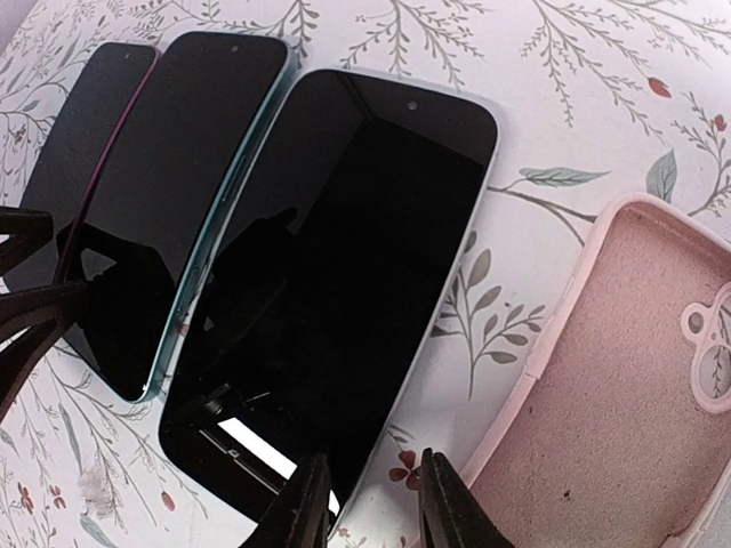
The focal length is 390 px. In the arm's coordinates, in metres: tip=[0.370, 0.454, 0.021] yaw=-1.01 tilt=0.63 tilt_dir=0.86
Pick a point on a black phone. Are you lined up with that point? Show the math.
Black phone: pixel (203, 94)
Going straight down, the gripper lands at: (378, 461)
Offset right in the picture ≈ -0.063 m
Offset up in the picture ≈ 0.126 m
Picture right, in the arm's axes = (cos(yaw), sin(yaw)) = (cos(-1.01), sin(-1.01)) = (0.532, -0.847)
Picture up, in the arm's axes = (-sin(yaw), cos(yaw)) = (0.847, 0.532)
Move = offset right × picture right + offset up × picture up = -0.063 × (0.532, -0.847) + 0.126 × (0.847, 0.532) = (0.073, 0.120) m
New position = tip + move = (0.370, 0.454) + (0.073, 0.120) = (0.443, 0.574) m
Distance to move = √(0.073² + 0.120²) = 0.140 m
Lined up (within 0.02 m)? 0.140 ≥ 0.02, so no
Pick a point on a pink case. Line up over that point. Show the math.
Pink case: pixel (605, 451)
Going straight down, the gripper lands at: (378, 461)
Offset right in the picture ≈ 0.066 m
Offset up in the picture ≈ -0.002 m
Picture right, in the arm's axes = (cos(yaw), sin(yaw)) = (cos(-1.01), sin(-1.01)) = (0.532, -0.847)
Picture up, in the arm's axes = (-sin(yaw), cos(yaw)) = (0.847, 0.532)
Move = offset right × picture right + offset up × picture up = 0.066 × (0.532, -0.847) + (-0.002) × (0.847, 0.532) = (0.033, -0.057) m
New position = tip + move = (0.370, 0.454) + (0.033, -0.057) = (0.403, 0.397) m
Distance to move = √(0.033² + (-0.057)²) = 0.066 m
Lined up before moving (within 0.02 m)? 0.066 ≥ 0.02, so no
